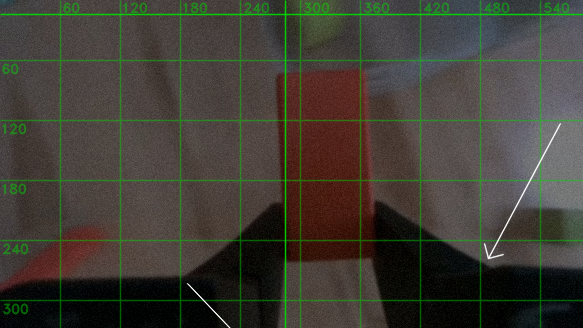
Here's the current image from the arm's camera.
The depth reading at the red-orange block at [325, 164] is 9.5cm.
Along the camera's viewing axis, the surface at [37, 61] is 22.0cm out.
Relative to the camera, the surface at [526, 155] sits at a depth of 27.1cm.
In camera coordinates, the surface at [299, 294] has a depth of 22.8cm.
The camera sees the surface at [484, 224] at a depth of 25.7cm.
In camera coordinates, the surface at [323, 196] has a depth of 9.5cm.
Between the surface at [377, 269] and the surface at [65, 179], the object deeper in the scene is the surface at [65, 179].
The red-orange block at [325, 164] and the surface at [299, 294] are 16.7cm apart.
